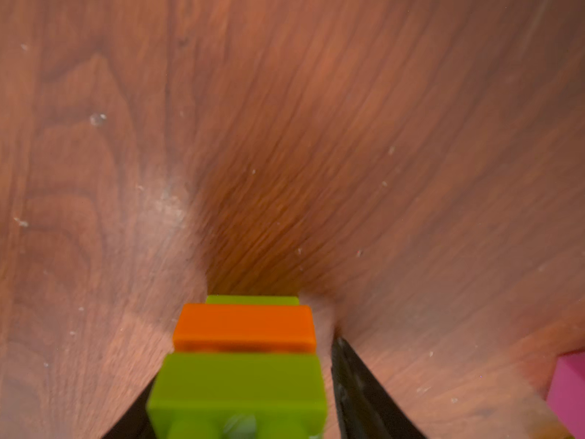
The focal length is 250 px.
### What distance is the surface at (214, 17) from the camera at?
2.0 in

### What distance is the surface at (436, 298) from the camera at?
3.6 in

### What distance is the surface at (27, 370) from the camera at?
3.8 in

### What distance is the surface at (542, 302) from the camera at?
3.7 in

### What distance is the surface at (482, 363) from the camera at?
4.3 in

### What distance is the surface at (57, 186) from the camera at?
2.5 in

